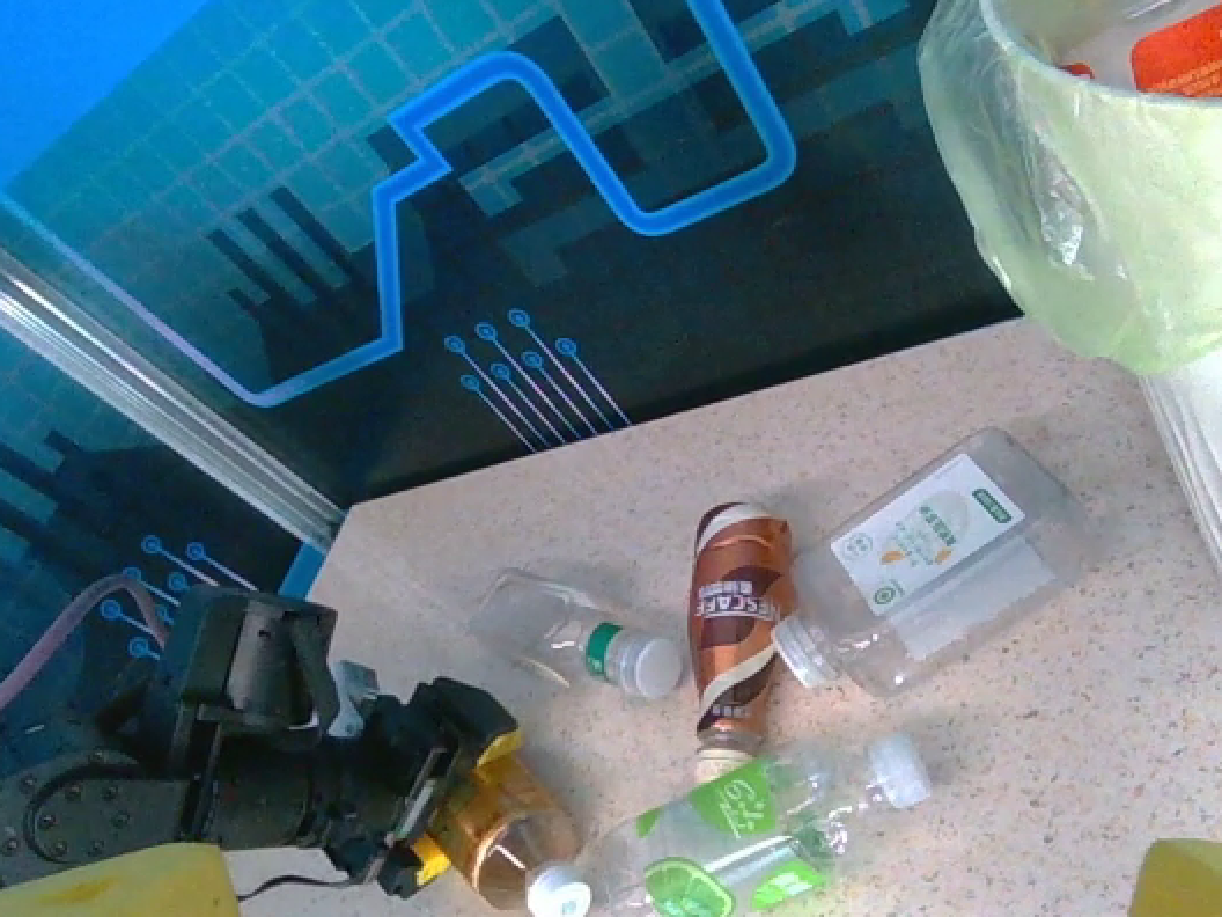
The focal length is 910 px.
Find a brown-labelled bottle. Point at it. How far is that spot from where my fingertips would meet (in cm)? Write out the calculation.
Where the fingertips would meet: at (681, 887), depth ≈ 9.3 cm
Brown-labelled bottle: at (744, 547), depth ≈ 52.1 cm
Forward = object depth - fingertip depth = 52.1 - 9.3 = 42.8 cm
Right of the fingertips ≈ 4.2 cm
Down from the fingertips ≈ -3.7 cm
Total distance = √(forward² + right² + down²) = √(42.8² + 4.2² + (-3.7)²) = 43.2 cm
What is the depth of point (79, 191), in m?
0.70
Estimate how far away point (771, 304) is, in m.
0.65
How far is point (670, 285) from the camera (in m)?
0.65
